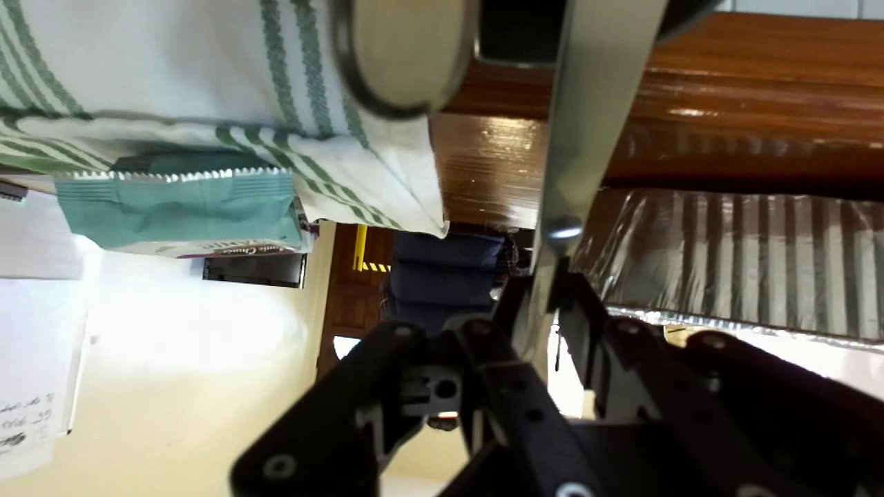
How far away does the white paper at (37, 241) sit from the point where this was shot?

89.9 inches

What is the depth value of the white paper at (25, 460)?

90.2 inches

